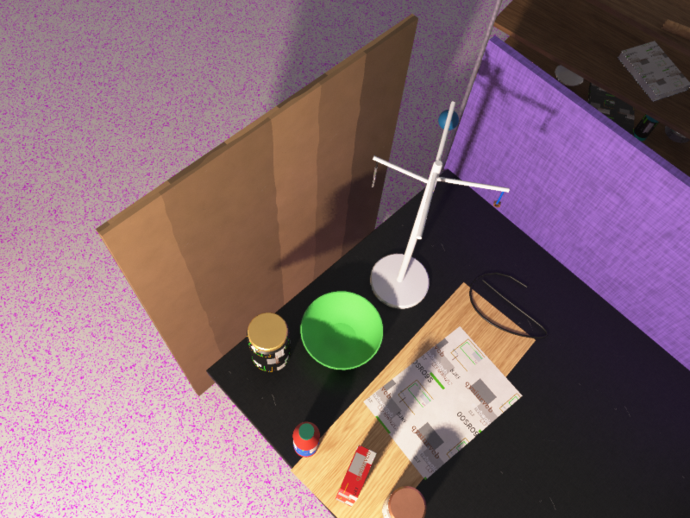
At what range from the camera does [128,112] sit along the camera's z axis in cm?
270.6

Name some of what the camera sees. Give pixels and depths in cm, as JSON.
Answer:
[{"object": "jar", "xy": [269, 342], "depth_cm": 126.7}, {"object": "bottle", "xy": [306, 439], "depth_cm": 120.1}, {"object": "bowl", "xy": [341, 330], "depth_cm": 144.5}, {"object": "ball", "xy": [444, 119], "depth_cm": 118.3}]

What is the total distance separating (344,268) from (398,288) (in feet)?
0.466

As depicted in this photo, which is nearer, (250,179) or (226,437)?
(250,179)

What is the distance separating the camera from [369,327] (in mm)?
1431

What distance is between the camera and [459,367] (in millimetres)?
1425

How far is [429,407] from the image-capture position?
4.524 feet

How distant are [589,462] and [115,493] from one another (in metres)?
1.482

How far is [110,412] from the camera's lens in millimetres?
2126

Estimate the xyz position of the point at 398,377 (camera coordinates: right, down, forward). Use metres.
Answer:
(0.123, 0.270, 1.405)

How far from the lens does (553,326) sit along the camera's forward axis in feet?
4.871

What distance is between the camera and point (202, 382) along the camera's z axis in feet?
6.843

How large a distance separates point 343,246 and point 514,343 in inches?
34.03

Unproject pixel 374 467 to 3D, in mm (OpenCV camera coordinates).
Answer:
(63, 444, 1314)

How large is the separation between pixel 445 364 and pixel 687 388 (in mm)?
569

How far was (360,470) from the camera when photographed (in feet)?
3.716

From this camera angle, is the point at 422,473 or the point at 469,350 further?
the point at 469,350

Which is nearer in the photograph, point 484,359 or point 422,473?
point 422,473
